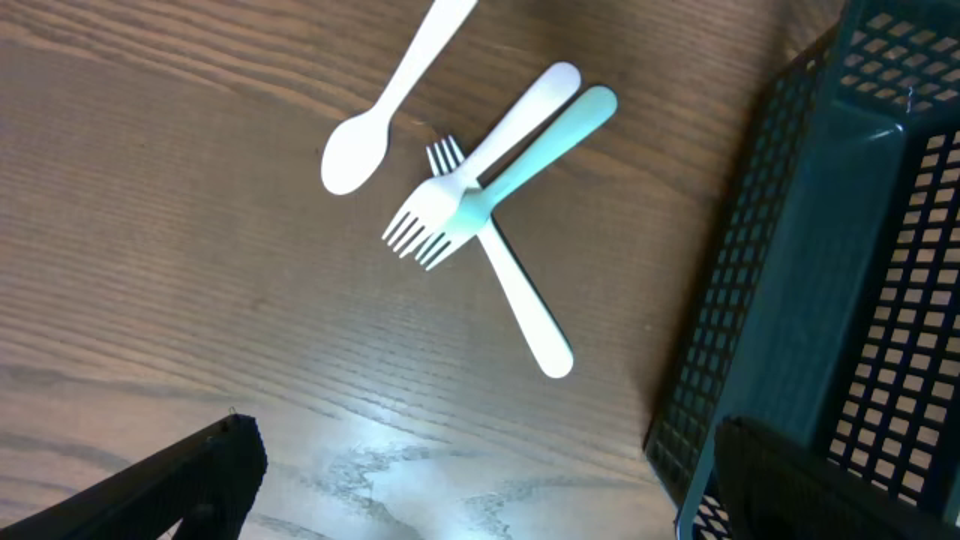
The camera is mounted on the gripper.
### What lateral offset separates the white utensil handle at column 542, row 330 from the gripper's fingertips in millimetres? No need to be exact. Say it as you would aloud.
right by thirty-seven millimetres

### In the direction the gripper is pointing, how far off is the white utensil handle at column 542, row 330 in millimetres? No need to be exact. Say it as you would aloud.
one hundred eighty-seven millimetres

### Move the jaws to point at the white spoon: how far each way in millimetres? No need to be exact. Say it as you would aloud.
left by seventy-eight millimetres, then up by eight millimetres

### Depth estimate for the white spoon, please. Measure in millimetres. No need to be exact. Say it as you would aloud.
two hundred ninety-five millimetres

